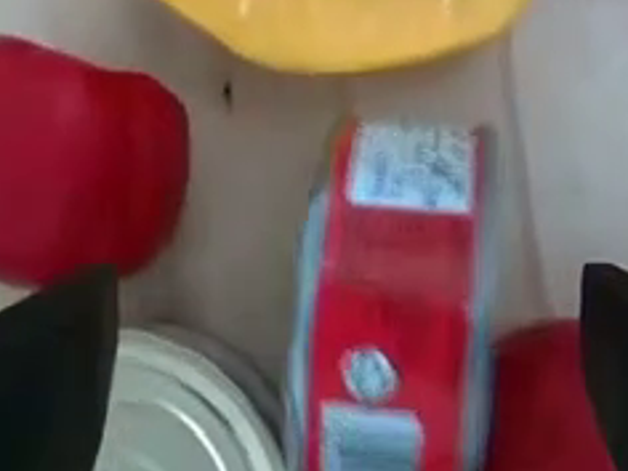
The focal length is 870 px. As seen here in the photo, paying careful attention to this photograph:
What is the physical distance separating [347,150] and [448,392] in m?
0.048

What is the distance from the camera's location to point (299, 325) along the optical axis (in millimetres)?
154

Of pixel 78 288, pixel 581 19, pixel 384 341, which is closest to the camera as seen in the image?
pixel 78 288

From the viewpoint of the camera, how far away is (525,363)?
0.189 metres

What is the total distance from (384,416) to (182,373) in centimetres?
6.0

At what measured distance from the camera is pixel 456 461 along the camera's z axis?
15.6 centimetres

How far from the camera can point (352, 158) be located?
0.536 feet

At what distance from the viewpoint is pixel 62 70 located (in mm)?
184

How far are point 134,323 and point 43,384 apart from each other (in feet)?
0.529

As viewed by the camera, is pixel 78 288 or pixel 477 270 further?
pixel 477 270

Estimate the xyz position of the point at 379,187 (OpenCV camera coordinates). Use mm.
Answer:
(12, -9, 158)

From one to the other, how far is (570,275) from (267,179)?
83mm

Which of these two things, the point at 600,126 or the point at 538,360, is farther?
the point at 600,126

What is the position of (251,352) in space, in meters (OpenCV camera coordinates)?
(-0.017, 0.031, 0.236)

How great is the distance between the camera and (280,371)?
0.236 metres

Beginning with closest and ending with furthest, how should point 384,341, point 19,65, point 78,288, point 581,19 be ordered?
1. point 78,288
2. point 384,341
3. point 19,65
4. point 581,19

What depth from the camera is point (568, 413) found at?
179mm

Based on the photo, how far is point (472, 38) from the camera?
0.624ft

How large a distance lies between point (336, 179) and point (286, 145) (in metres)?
0.076

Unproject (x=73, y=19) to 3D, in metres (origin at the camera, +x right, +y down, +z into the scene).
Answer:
(-0.069, -0.062, 0.239)

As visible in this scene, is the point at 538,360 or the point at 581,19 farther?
the point at 581,19

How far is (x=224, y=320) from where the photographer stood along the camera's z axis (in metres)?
0.237

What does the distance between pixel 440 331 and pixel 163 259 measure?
110 millimetres
